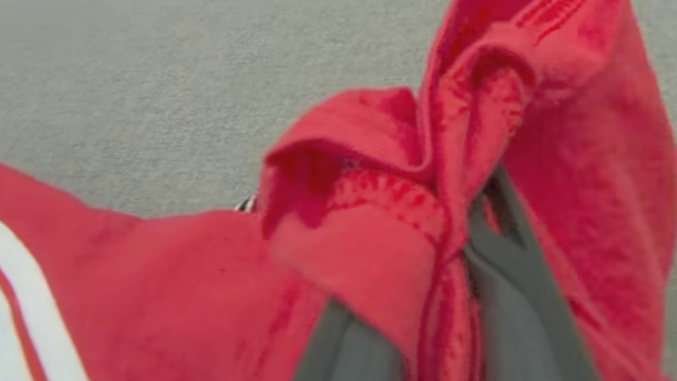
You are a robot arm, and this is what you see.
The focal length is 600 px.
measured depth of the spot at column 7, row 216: 23.9 cm
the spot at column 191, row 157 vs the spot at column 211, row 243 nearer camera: the spot at column 211, row 243
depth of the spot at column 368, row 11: 31.5 cm
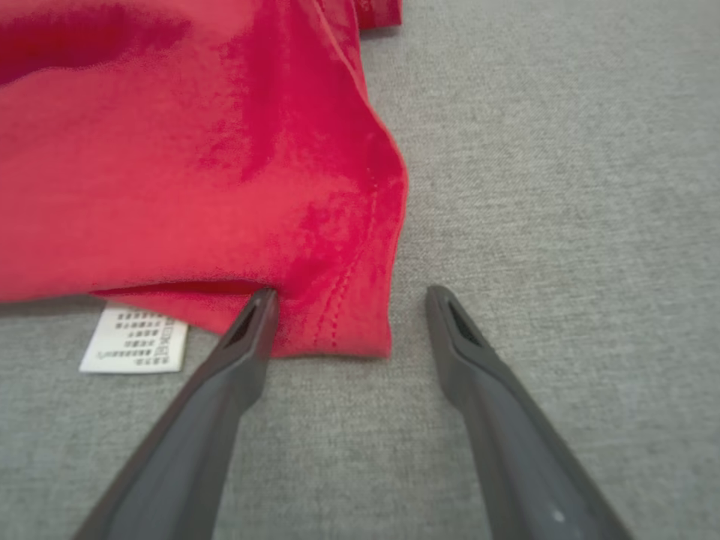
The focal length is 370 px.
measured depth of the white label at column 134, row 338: 9.8 cm
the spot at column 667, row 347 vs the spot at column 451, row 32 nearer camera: the spot at column 667, row 347
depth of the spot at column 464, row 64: 15.7 cm
